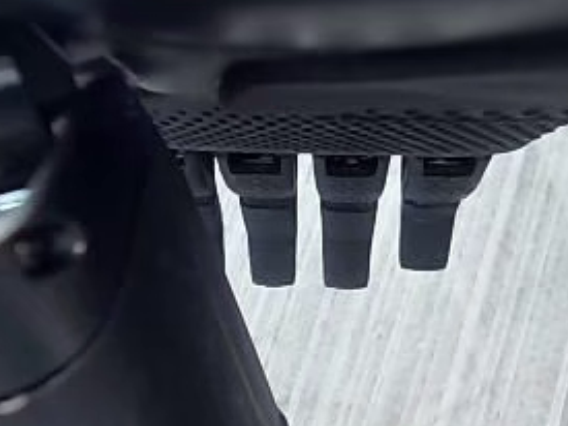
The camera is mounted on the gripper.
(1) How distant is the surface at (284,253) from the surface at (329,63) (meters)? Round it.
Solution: 0.10 meters
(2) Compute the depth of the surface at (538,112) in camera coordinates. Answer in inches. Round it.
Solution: Roughly 3 inches.
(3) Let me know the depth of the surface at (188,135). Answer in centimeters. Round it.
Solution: The surface at (188,135) sits about 9 centimeters away.
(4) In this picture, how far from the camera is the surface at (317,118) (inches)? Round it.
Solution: Close to 3 inches.
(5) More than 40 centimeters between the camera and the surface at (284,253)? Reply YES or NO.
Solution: NO
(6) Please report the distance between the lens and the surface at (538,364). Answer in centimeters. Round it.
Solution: 63 centimeters from the camera.
